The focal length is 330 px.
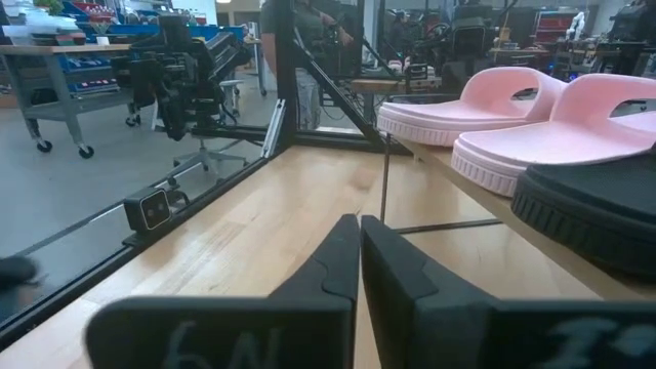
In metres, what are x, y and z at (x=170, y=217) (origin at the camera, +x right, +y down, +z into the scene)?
(-0.220, 0.044, 0.465)

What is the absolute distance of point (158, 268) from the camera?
0.381m

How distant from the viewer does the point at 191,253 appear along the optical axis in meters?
0.406

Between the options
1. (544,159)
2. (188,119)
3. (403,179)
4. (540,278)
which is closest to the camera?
(544,159)

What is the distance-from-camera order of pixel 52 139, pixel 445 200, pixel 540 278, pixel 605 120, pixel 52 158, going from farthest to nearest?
pixel 52 139, pixel 52 158, pixel 445 200, pixel 540 278, pixel 605 120

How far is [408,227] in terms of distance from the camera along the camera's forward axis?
457 mm

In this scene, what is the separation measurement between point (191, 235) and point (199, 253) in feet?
0.161

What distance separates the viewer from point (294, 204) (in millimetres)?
520

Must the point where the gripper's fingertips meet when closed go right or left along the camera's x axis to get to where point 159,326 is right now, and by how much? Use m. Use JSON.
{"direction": "left", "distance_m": 0.028}

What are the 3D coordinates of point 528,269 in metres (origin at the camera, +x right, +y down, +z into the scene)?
(0.225, 0.093, 0.372)

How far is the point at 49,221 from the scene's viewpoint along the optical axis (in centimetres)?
200.9

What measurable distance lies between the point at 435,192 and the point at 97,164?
10.381 feet

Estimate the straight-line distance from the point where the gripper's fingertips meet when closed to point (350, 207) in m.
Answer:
0.399

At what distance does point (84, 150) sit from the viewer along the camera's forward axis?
3.053 meters

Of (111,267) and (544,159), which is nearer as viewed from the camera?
(544,159)

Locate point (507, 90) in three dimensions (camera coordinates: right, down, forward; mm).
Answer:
(176, -93, 325)

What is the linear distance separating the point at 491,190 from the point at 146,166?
3056 millimetres

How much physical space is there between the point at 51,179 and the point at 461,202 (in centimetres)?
314.0

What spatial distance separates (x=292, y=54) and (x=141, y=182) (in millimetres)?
2196

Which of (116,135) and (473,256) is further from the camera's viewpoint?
(116,135)

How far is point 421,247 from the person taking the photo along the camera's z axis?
1.359ft

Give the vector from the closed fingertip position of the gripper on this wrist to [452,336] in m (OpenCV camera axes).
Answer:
(0.007, 0.003, -0.062)

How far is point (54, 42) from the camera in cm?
268.7

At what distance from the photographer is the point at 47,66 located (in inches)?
112.63

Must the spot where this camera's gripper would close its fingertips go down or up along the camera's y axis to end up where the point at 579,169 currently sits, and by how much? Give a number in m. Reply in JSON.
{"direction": "up", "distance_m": 0.027}

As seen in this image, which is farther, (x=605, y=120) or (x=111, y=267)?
(x=111, y=267)

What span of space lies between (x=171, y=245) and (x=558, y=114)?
1.435 ft
